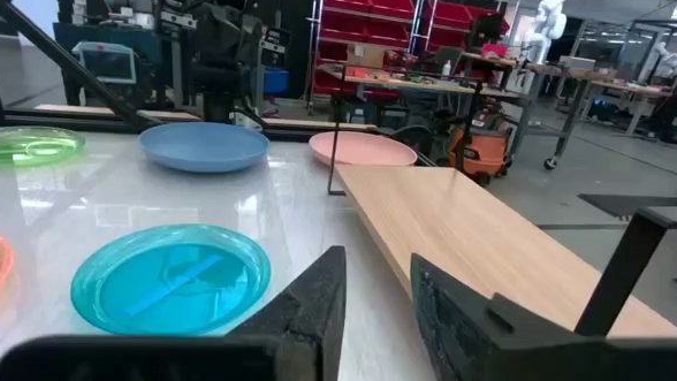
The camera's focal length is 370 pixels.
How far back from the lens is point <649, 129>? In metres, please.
4.932 m
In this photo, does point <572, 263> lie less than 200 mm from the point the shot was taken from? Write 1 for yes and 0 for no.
0
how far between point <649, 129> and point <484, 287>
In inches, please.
243.8 in
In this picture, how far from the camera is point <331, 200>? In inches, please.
20.3 in
